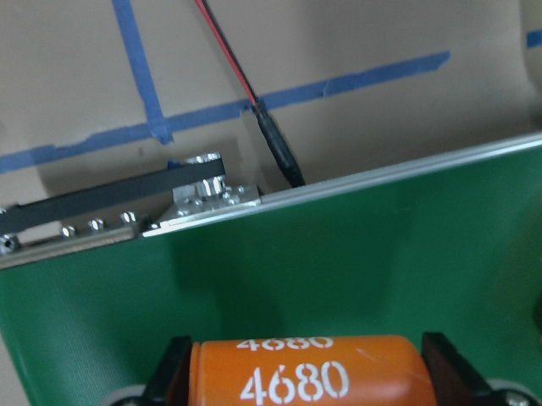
Question: Tell me the distance between the camera and the point at (x=204, y=179). [cm]
Answer: 20.3 cm.

Question: What is the distance between the camera and the point at (x=124, y=271)? [cm]
Answer: 17.7 cm.

Question: Does the point at (x=380, y=284) fall at a range of less than 9.4 cm from the camera? True or false?
Answer: False.

Question: i need the depth for the point at (x=479, y=241)
[cm]
Answer: 19.1 cm.

